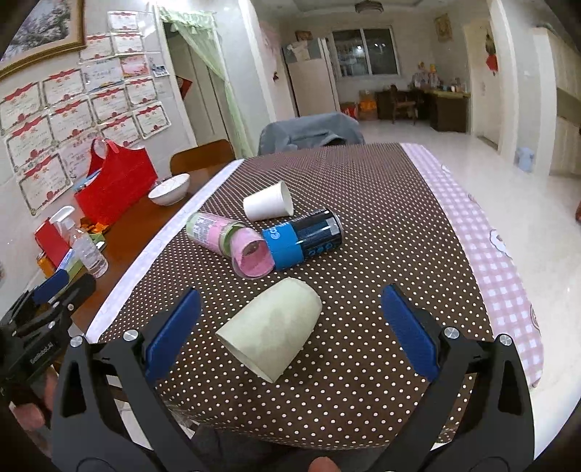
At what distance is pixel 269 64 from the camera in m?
2.19

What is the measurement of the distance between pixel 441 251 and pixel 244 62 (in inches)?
97.73

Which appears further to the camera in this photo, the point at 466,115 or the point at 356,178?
the point at 466,115

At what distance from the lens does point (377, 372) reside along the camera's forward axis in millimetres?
183

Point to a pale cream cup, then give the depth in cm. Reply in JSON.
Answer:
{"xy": [271, 329], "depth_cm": 18.7}

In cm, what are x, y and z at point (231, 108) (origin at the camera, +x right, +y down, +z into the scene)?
(-63.9, -124.7, 211.1)

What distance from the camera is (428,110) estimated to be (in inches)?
127.57

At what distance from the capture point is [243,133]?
2.31 metres

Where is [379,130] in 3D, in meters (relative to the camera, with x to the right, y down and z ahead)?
(1.467, -1.574, 3.319)

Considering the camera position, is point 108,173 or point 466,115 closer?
point 108,173

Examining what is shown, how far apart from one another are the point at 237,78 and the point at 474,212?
2.44 meters

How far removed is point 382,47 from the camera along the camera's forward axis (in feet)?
10.84

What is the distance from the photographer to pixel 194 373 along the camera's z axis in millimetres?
212

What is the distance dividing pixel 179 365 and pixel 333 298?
22.4cm

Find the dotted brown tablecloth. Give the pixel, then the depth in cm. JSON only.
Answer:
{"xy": [363, 225], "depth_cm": 38.3}

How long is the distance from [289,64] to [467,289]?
3955 mm

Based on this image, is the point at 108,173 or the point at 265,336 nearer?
the point at 265,336

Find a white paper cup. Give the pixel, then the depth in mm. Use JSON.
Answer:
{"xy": [269, 205], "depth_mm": 427}

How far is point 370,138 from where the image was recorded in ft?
10.02

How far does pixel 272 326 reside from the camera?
0.19 meters
